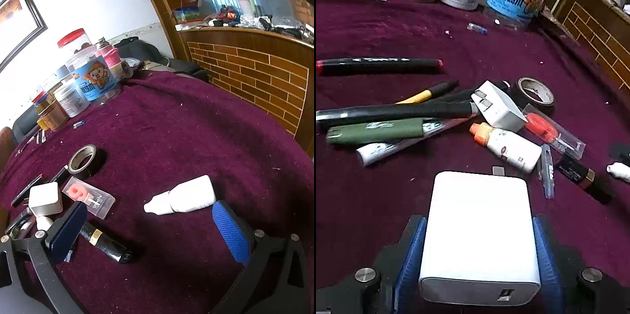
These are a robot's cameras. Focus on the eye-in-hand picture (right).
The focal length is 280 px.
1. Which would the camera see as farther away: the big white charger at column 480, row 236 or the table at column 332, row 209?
The table.
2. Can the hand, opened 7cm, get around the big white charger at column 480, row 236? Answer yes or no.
Yes.
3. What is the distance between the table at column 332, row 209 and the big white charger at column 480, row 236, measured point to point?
13.0cm.
